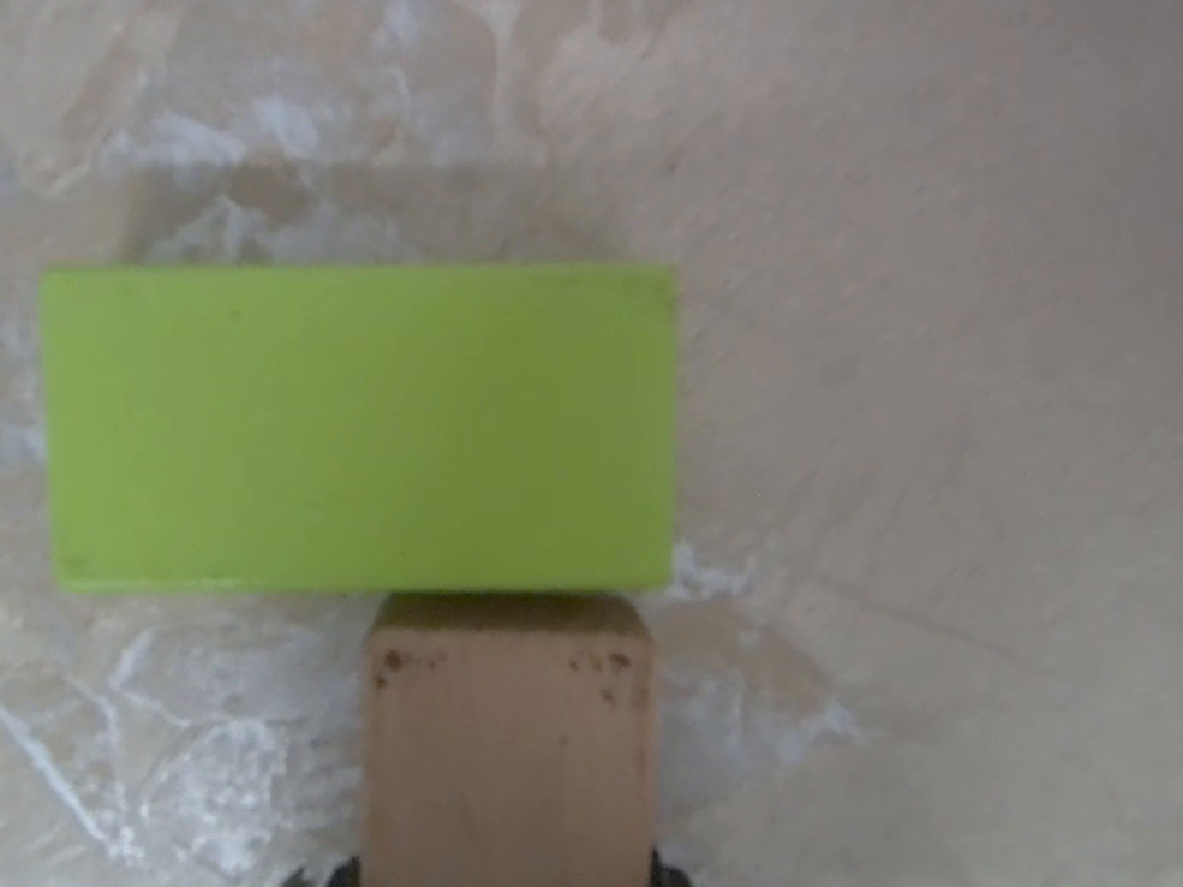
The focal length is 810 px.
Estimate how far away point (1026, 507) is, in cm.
9.5
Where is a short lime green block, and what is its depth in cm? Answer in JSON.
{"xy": [402, 427], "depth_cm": 7.7}
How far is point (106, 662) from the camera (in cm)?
9.5
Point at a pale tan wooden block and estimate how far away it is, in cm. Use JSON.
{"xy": [507, 852], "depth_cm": 8.2}
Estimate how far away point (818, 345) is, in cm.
9.3
